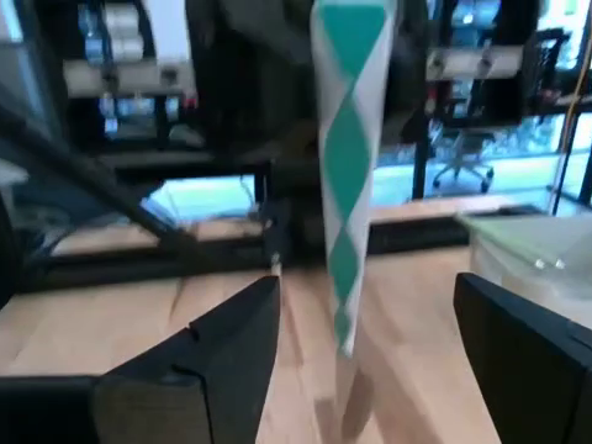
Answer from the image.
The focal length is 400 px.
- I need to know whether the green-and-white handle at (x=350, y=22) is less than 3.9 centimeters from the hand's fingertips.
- No
